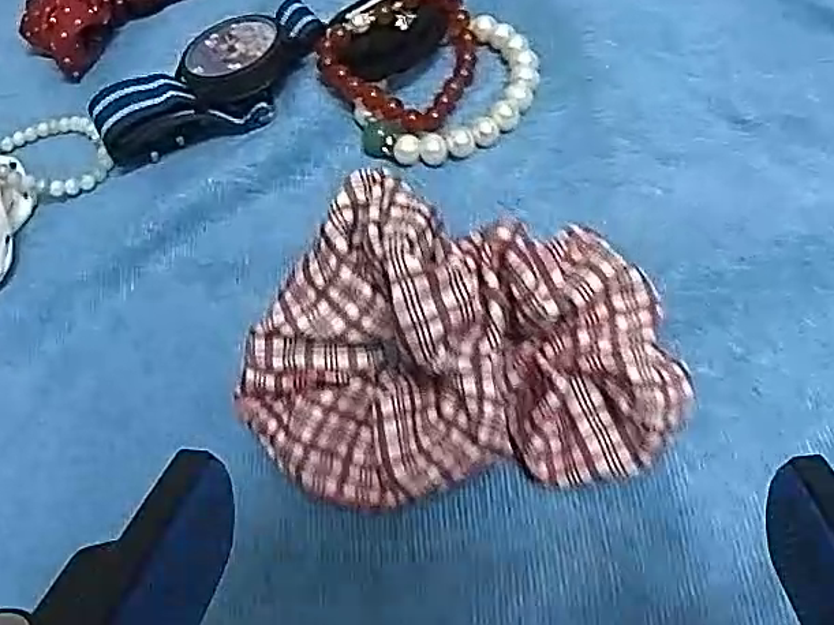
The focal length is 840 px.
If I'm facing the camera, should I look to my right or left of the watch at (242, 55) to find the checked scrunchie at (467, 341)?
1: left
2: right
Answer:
1
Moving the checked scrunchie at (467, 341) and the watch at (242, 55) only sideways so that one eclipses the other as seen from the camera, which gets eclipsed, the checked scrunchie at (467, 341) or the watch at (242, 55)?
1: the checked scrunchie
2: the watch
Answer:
2
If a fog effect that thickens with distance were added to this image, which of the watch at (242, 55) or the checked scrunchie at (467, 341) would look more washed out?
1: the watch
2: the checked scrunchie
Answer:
1
